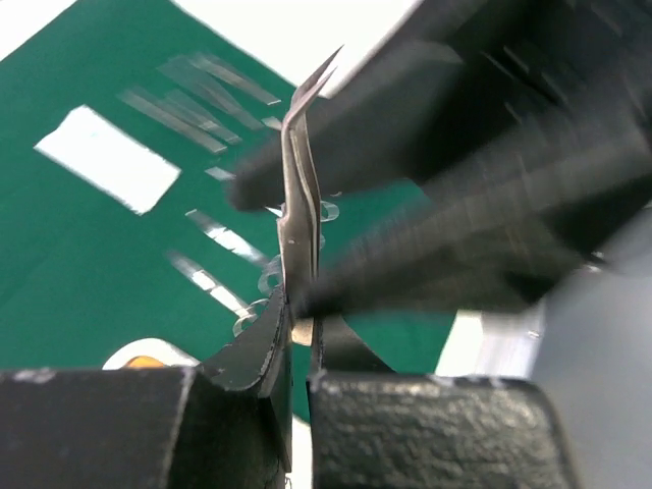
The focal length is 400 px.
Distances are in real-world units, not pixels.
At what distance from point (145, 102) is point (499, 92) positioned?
1.472 feet

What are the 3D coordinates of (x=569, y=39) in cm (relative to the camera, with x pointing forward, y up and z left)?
(10.8, 5.7, -6.7)

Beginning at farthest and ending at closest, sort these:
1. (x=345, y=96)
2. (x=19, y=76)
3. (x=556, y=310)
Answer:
(x=556, y=310), (x=19, y=76), (x=345, y=96)

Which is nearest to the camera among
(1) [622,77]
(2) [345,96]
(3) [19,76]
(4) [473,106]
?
(1) [622,77]

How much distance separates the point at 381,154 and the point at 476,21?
0.04 m

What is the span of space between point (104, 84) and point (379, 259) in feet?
1.61

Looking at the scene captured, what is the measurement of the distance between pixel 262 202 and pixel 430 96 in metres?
0.06

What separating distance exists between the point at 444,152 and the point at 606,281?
25.05 inches

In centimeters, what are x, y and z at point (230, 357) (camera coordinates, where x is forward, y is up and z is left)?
(8.3, -2.2, 1.9)

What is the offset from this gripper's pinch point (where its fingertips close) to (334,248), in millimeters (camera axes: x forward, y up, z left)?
(345, 18, -18)

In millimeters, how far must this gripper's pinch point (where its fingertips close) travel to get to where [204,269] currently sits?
318

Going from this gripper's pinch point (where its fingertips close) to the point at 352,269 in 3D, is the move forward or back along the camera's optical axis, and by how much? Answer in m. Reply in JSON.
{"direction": "back", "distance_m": 0.059}

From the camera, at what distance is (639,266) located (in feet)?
2.16

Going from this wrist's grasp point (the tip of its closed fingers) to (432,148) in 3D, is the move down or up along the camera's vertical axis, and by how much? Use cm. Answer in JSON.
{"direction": "up", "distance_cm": 5.3}

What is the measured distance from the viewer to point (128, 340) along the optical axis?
0.40m

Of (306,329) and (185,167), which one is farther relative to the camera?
(185,167)

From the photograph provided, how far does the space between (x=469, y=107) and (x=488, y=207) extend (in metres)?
0.06

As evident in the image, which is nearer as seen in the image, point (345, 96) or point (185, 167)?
point (345, 96)

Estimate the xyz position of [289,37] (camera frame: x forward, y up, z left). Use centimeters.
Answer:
(55.9, 29.8, 4.8)

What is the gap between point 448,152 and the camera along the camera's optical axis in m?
0.14

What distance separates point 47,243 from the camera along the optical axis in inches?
15.69

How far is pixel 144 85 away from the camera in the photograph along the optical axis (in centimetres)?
47.1

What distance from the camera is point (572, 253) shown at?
0.340ft

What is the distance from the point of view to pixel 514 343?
54.4 centimetres

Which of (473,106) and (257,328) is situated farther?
(473,106)

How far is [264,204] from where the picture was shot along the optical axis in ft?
0.39

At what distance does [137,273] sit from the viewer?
41.9 centimetres
